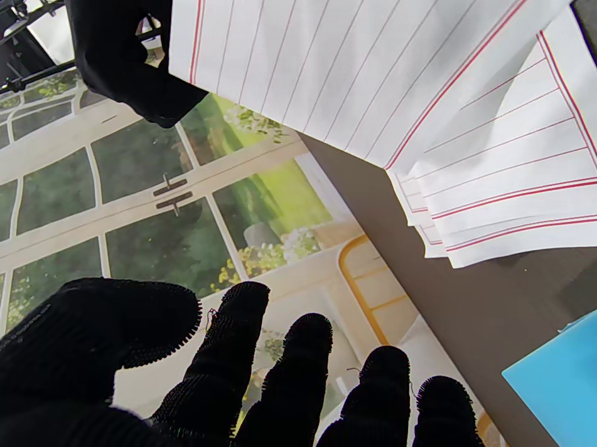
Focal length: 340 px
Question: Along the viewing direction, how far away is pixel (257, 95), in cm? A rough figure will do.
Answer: 23 centimeters

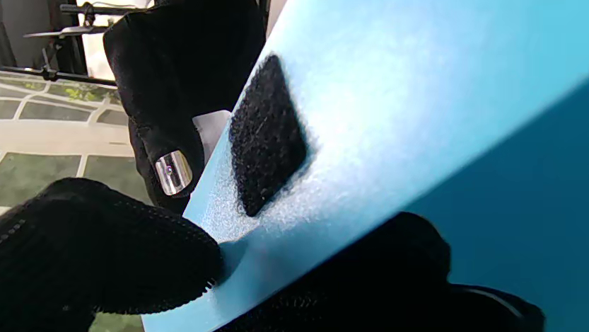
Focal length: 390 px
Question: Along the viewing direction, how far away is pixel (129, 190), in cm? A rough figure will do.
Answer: 77 centimeters

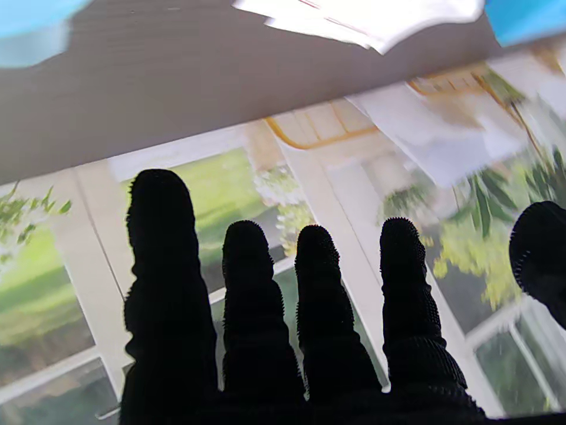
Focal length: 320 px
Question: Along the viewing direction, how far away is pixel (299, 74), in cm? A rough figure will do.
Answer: 40 centimeters

